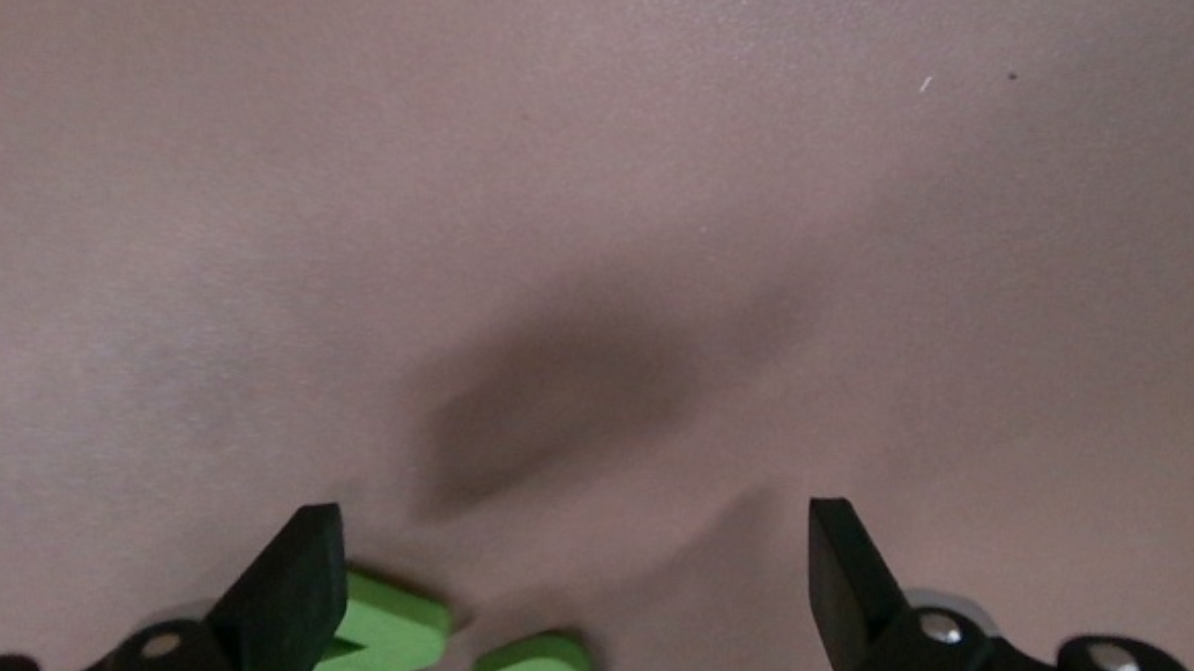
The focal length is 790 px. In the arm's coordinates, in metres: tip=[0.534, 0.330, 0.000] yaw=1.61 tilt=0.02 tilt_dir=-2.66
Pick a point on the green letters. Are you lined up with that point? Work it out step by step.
Green letters: pixel (400, 635)
Where the gripper would land: (577, 503)
Error right in the picture ≈ -0.038 m
Error up in the picture ≈ -0.026 m
Picture right, in the arm's axes = (cos(yaw), sin(yaw)) = (cos(1.61), sin(1.61)) = (-0.039, 0.999)
Picture up, in the arm's axes = (-sin(yaw), cos(yaw)) = (-0.999, -0.039)
Move = error right * picture right + error up * picture up = -0.038 * (-0.039, 0.999) + (-0.026) * (-0.999, -0.039) = (0.027, -0.037) m
Goal = tip + move = (0.534, 0.330) + (0.027, -0.037) = (0.561, 0.293) m
Length of the move = sqrt(0.027^2 + (-0.037)^2) = 0.046 m
Lined up (within 0.02 m)? 0.046 >= 0.02, so no
